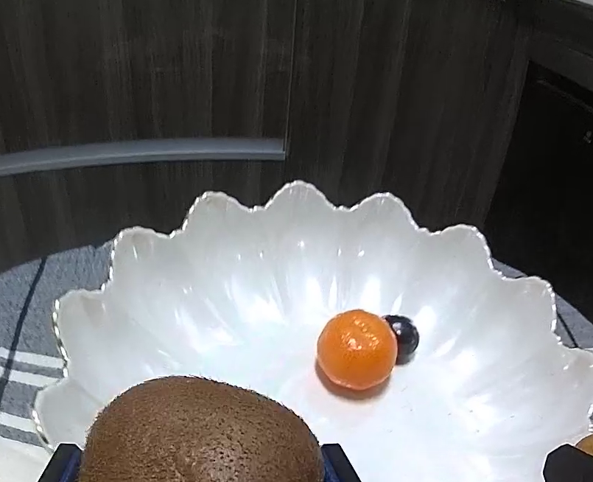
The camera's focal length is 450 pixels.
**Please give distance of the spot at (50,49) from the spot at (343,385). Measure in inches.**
23.9 inches

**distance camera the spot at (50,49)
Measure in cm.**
54.9 centimeters

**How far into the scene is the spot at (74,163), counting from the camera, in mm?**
651 millimeters

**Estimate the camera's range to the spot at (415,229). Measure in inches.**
12.1 inches

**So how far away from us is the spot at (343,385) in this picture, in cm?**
23.8 centimeters

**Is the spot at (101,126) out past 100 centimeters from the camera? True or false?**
false

